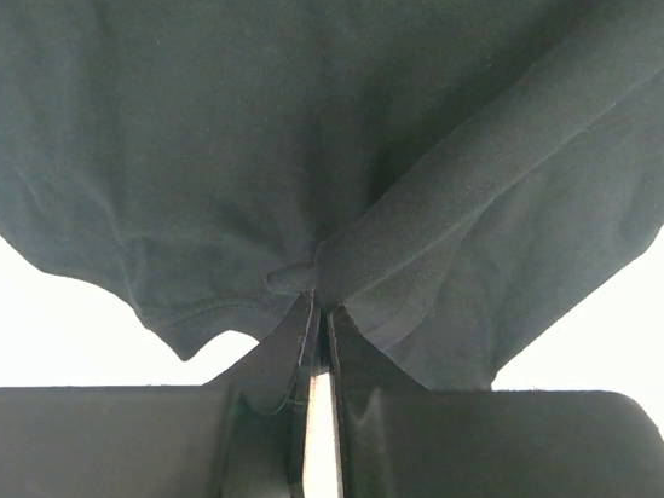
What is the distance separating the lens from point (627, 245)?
20.8 cm

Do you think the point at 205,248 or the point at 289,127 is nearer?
the point at 289,127

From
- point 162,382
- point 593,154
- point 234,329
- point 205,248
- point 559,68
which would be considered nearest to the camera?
point 559,68

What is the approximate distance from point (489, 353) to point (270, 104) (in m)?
0.168

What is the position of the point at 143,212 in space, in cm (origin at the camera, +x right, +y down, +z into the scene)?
(-8.8, -1.7, 22.0)

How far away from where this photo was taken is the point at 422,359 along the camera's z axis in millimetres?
254

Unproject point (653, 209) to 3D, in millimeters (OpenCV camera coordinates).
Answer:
(133, -16, 196)

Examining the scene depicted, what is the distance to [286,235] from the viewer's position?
23.0 centimetres

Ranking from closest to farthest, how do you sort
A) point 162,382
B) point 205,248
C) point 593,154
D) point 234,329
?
point 593,154
point 205,248
point 234,329
point 162,382

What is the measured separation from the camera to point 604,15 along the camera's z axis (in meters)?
0.158

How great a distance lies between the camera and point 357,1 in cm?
16.8

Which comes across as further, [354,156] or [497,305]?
[497,305]

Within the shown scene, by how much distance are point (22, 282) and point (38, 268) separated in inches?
0.93

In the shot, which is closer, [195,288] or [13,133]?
[13,133]

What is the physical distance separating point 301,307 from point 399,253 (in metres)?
0.077

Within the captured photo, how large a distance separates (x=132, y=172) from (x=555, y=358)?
0.246m

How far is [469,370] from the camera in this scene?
0.833ft

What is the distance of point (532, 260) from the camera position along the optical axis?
0.221 metres

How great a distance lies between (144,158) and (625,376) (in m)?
0.289

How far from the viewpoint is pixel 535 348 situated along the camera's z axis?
0.872 feet

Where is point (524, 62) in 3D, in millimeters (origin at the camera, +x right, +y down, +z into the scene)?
(71, -69, 175)

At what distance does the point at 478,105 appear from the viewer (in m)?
0.186

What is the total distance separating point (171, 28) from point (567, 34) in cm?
14.4
